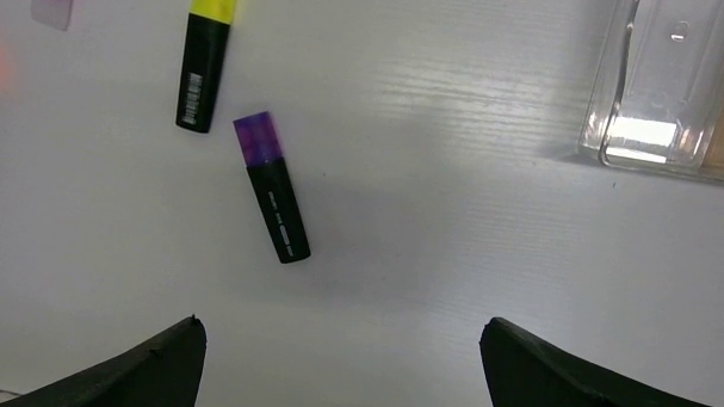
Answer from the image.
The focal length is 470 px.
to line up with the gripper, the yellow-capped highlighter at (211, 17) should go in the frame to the right.
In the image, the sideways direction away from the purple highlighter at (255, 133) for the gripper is right.
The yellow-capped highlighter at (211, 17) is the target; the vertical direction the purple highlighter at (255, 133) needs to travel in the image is up.
